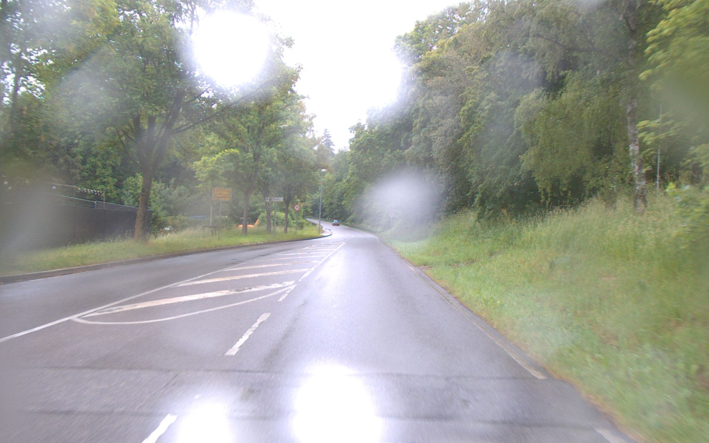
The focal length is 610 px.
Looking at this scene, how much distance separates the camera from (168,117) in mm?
24295

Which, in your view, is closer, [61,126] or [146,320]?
[146,320]

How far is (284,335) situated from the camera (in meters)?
7.97

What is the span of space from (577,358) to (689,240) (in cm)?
451

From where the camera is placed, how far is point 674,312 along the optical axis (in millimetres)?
8697

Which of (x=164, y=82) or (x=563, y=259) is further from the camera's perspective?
(x=164, y=82)

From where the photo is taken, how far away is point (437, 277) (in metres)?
16.7

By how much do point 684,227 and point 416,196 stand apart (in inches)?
2362

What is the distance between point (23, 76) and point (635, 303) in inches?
587

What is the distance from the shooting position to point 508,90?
33180 millimetres

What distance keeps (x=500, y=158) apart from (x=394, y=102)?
121 feet

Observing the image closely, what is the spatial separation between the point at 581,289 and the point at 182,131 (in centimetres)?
1902

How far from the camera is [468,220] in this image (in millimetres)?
33267

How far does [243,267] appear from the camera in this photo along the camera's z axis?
61.6 feet

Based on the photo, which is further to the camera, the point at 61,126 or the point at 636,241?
the point at 61,126

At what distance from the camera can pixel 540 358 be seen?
22.8ft

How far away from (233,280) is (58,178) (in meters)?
66.5

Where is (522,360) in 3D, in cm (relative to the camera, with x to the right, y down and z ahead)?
(189, 150, 688)

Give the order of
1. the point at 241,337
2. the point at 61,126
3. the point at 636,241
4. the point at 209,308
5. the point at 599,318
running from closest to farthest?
1. the point at 241,337
2. the point at 599,318
3. the point at 209,308
4. the point at 636,241
5. the point at 61,126

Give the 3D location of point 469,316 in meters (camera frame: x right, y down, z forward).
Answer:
(1.88, 1.49, 9.97)

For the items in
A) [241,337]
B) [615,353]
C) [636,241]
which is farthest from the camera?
[636,241]

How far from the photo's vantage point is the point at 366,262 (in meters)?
22.0

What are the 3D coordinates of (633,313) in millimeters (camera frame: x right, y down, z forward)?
(4317, 1349, 9404)
